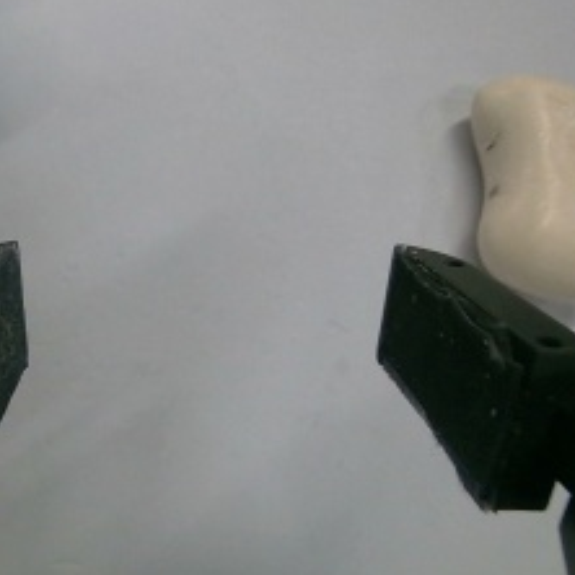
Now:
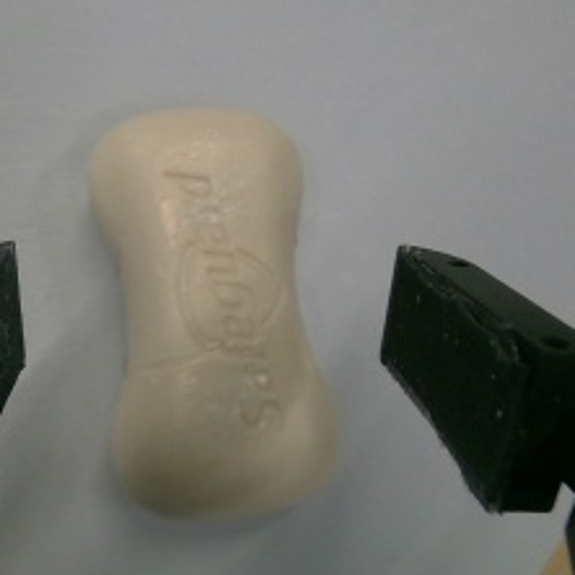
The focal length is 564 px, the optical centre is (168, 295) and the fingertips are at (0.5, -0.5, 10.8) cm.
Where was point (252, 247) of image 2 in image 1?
out of view
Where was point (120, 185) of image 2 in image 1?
[511, 98]
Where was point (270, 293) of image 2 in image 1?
out of view
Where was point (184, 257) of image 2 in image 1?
[554, 137]
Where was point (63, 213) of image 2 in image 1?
[435, 128]
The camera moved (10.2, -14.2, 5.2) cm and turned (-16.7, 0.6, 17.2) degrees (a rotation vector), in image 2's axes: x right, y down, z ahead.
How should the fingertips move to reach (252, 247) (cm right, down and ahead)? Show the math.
In image 1: out of view, so can't triangulate
Depth by eye ≈ 12.1 cm
Right of the camera = (x - centre x) * depth / focal length = (252 - 168) * 12.1 / 564 = 1.8 cm
Down from the camera = (y - centre y) * depth / focal length = (247 - 295) * 12.1 / 564 = -1.0 cm
From the fingertips = (right, down, depth) - fingertips = (1.8, -1.0, 12.1) - (0.5, -0.5, 10.8) = (1.3, -0.5, 1.3) cm
If I closed now, would that point be between the fingertips? maybe
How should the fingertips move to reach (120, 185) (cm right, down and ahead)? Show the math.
In image 1: (511, 98)
Lens distortion: small
Corrected for the turn = (511, 98) rotated by (16.7, -0.6, -17.2) degrees = (455, -229)
Parallax in y = -229 - 185 = -414 px
Pixels from centre = -229 - 295 = -524 px
Depth = (focal length * move down - pixels from centre * move ahead) / parallax = (564 * (-14.2) - (-524) * 5.2) / (-414) = (-8008.8 - (-2724.8)) / (-414) = -5284 / (-414) = 12.8 cm
Right of the camera = (x - centre x) * depth / focal length = (120 - 168) * 12.8 / 564 = -1.1 cm
Down from the camera = (y - centre y) * depth / focal length = (185 - 295) * 12.8 / 564 = -2.5 cm
From the fingertips = (right, down, depth) - fingertips = (-1.1, -2.5, 12.8) - (0.5, -0.5, 10.8) = (-1.6, -2.0, 2.0) cm
If I closed now, would that point be between the fingertips? no
